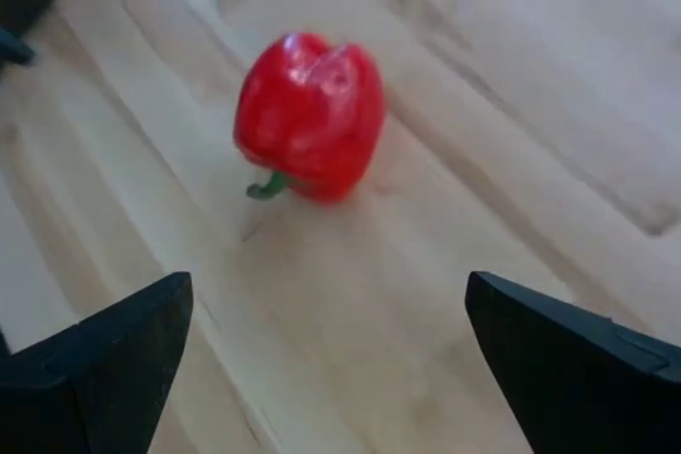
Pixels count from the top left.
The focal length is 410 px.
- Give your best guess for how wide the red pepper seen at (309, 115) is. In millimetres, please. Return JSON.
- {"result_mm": 72}
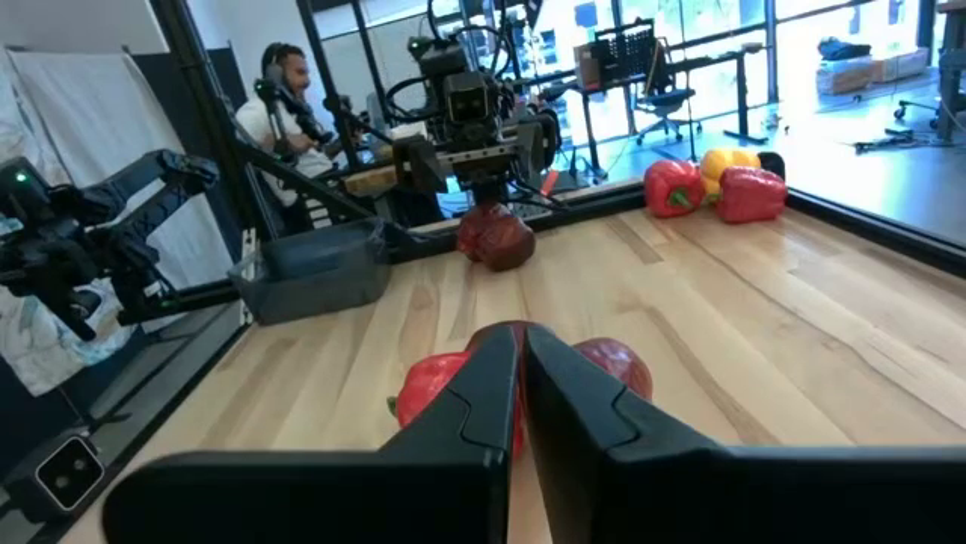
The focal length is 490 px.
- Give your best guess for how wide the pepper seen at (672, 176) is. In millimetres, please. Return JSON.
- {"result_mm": 75}
